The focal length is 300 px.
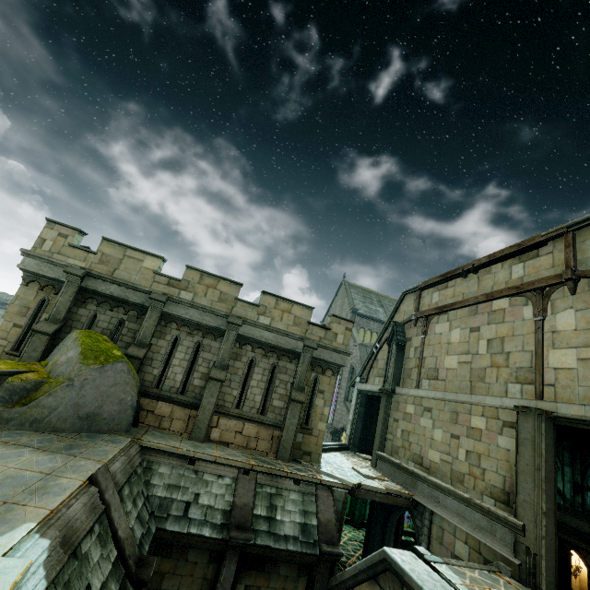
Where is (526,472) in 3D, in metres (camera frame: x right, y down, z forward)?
(6.55, 5.01, 8.34)

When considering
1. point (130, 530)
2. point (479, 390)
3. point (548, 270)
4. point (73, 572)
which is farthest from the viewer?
point (479, 390)

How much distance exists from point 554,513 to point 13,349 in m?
17.9

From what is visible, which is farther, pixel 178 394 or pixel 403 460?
pixel 403 460

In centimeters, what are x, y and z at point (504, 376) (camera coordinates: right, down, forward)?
(751, 292, 1056)

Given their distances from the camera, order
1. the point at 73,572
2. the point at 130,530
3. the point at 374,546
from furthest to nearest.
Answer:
the point at 374,546 > the point at 130,530 > the point at 73,572

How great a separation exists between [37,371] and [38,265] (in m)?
4.56

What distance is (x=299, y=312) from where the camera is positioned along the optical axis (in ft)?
45.5

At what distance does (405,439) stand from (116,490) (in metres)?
12.0

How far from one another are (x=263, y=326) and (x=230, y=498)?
20.7 ft

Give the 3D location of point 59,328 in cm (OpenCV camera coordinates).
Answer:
(-881, 126, 1104)

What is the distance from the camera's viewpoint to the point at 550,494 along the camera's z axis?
8000 millimetres

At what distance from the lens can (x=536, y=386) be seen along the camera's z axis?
30.8ft

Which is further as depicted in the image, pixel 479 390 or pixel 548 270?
pixel 479 390

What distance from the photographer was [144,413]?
36.7ft

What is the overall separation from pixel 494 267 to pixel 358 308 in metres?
27.8

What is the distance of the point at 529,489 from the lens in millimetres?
8133

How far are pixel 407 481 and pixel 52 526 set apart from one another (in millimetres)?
12501

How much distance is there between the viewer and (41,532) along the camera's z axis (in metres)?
4.30

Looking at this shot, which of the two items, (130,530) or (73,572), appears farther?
(130,530)

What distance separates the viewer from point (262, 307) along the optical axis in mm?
13445

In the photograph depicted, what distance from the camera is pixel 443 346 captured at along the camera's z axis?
13906 mm

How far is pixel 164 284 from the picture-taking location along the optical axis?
12.5 m
